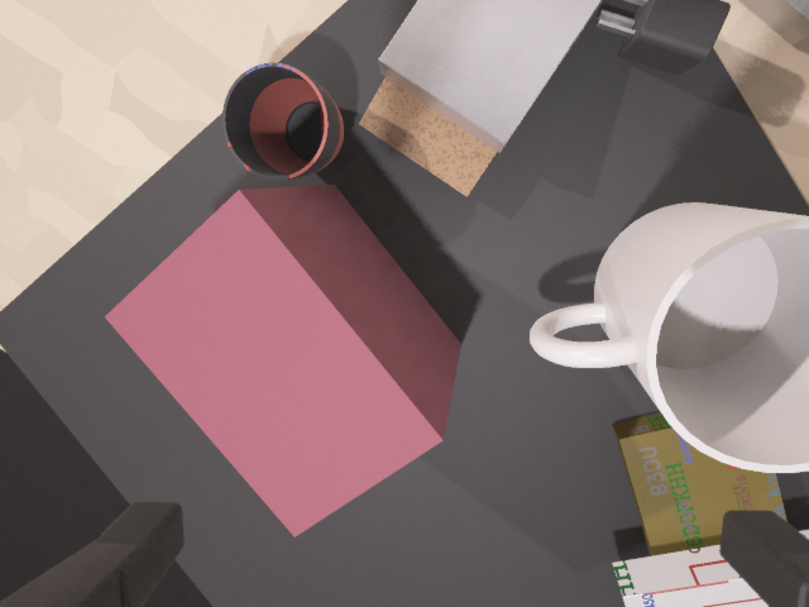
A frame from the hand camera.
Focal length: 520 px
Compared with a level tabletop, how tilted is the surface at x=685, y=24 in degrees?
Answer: 0
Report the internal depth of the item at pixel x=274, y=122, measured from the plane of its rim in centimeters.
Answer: 5.2
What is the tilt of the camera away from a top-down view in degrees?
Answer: 17
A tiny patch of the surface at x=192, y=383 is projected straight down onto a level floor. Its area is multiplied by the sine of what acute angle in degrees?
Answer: 90
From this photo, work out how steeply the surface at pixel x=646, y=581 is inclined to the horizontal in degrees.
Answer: 75
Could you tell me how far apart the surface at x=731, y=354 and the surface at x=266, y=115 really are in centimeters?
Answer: 26.3
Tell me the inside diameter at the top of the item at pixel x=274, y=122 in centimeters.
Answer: 4.5
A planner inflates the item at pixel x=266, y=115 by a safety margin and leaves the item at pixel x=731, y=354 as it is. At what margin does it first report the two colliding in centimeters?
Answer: 12.0
